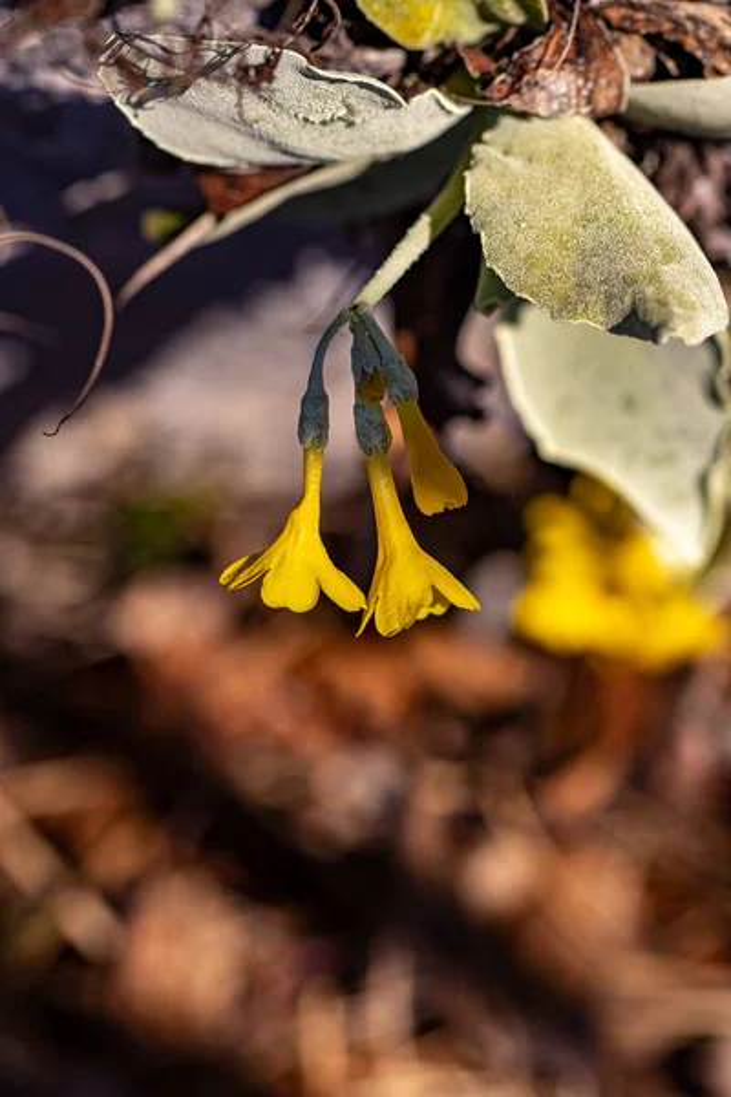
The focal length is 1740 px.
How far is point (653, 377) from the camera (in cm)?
26.8
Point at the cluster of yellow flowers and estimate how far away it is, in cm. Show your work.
Position in the image: (397, 543)
Opposite edges: (360, 631), (375, 320)
Size in the image = sqrt((375 - 360)^2 + (631 - 320)^2) = 311 px
Physical size: about 3.8 cm
Distance = focal length * physical size / size in the image = 1740 * 3.8 / 311 = 21.3 cm
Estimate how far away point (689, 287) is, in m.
0.21
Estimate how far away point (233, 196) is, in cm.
25.2
